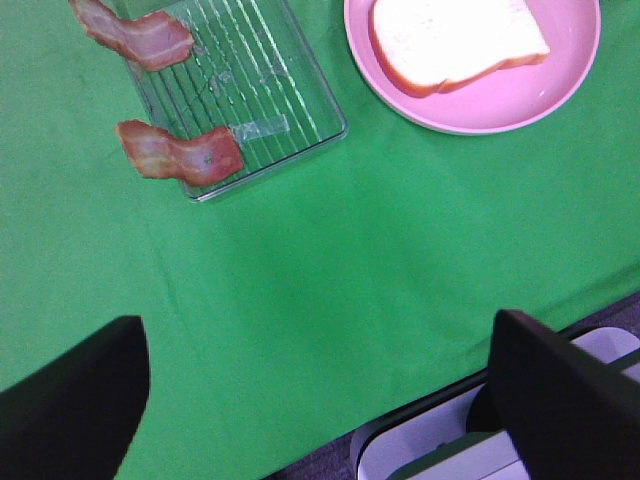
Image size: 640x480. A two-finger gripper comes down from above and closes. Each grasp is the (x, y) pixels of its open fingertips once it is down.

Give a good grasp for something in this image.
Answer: [[147, 191], [240, 125]]

